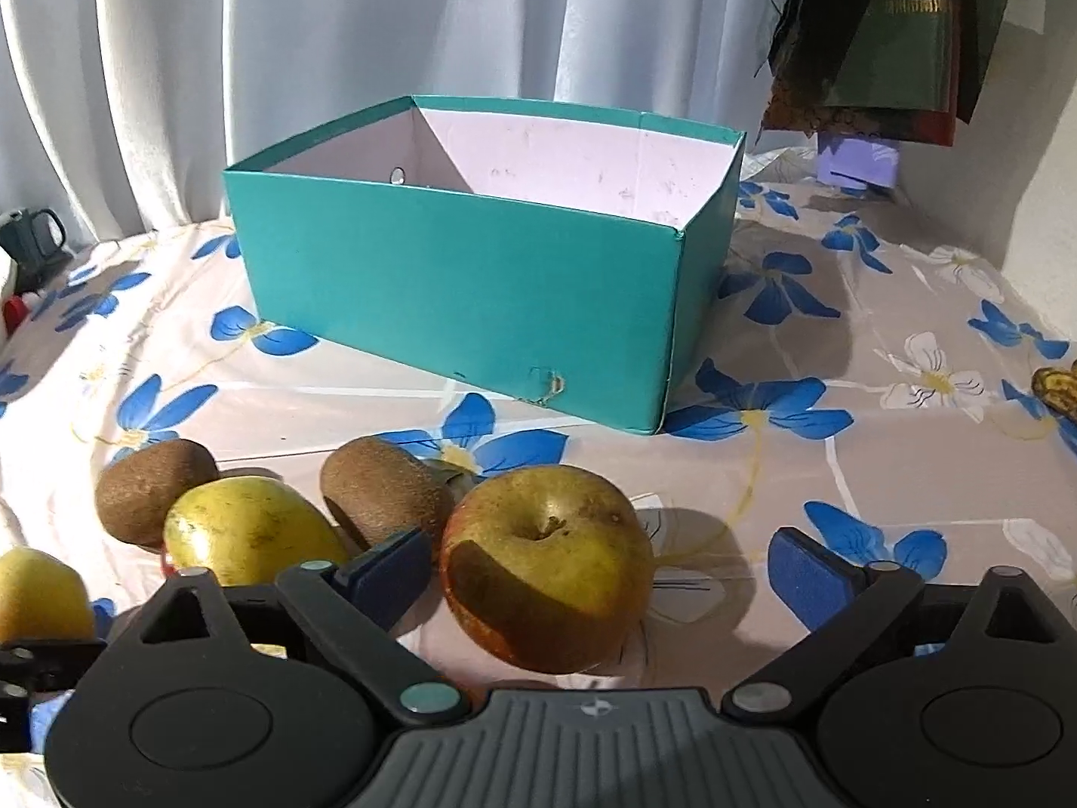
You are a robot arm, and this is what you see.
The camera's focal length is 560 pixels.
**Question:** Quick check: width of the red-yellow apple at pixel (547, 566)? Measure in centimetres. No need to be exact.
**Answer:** 7 centimetres.

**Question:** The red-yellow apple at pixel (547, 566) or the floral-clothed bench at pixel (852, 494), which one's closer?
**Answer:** The red-yellow apple.

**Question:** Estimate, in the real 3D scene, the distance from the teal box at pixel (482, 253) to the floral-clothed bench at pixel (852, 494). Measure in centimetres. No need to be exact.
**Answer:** 21 centimetres.

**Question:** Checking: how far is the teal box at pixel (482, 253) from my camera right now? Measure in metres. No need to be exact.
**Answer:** 0.24 metres.

